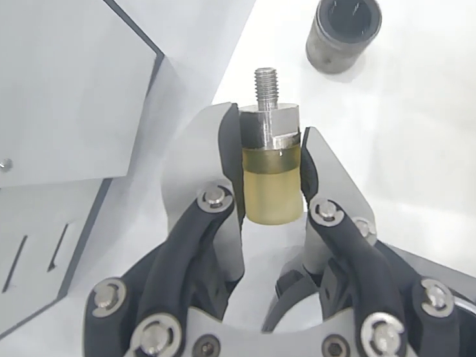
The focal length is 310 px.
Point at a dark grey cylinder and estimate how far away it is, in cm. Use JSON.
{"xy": [347, 15], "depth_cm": 23.8}
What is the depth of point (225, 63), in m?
0.922
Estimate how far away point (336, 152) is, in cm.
29.4
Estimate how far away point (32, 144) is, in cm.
47.1
